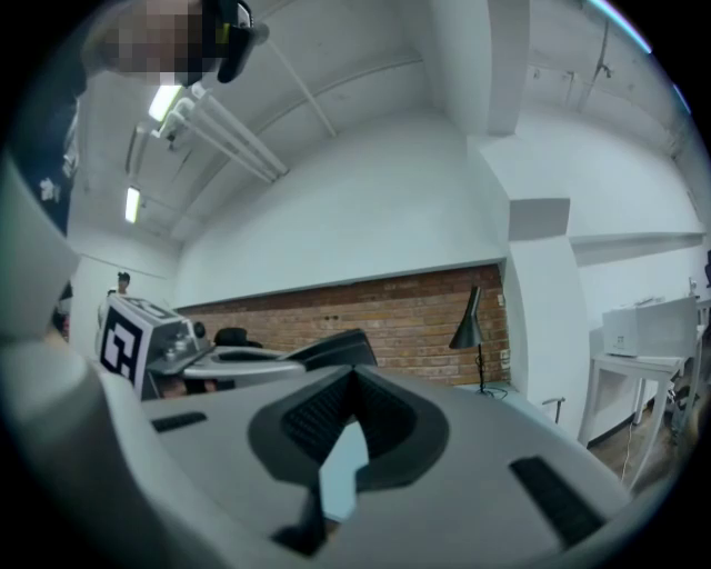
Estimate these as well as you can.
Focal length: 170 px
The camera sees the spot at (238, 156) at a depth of 1.197 m.
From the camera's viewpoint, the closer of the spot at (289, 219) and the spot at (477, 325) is the spot at (477, 325).
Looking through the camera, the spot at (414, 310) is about 0.925 m away.
